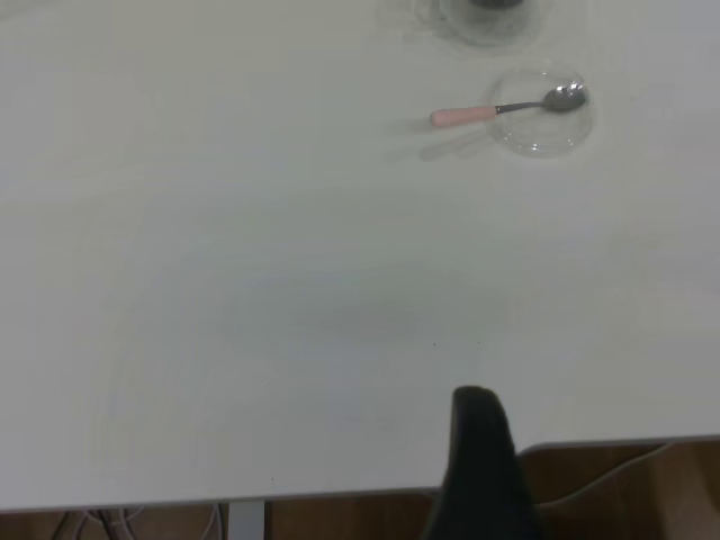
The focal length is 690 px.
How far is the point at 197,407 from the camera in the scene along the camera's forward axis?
0.473 meters

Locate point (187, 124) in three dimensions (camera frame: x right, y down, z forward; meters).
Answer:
(-0.150, -0.128, 0.575)

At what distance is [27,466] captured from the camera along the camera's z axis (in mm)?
458

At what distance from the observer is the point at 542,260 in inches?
20.40

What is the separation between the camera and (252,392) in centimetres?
47.7

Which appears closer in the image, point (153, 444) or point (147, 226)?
point (153, 444)

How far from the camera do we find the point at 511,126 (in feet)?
1.871

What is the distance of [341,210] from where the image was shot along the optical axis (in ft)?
1.766

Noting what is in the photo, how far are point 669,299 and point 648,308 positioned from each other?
0.018m

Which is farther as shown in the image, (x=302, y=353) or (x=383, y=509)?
(x=383, y=509)

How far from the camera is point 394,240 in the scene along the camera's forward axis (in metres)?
0.527

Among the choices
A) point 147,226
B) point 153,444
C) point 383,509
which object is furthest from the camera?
point 383,509

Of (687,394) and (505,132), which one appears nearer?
(687,394)

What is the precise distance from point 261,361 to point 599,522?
3.612 ft

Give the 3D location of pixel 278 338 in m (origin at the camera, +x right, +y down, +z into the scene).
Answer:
(-0.064, 0.043, 0.494)

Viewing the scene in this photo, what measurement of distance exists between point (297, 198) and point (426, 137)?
0.391ft

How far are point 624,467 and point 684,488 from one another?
0.119 meters

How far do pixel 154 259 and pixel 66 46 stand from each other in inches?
9.25

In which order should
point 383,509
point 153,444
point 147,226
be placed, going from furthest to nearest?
point 383,509, point 147,226, point 153,444

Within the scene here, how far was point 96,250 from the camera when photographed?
525 millimetres

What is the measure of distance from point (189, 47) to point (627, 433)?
1.553 feet

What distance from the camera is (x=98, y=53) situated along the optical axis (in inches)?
23.97

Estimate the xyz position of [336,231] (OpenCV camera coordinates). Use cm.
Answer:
(-2.4, -3.6, 53.1)
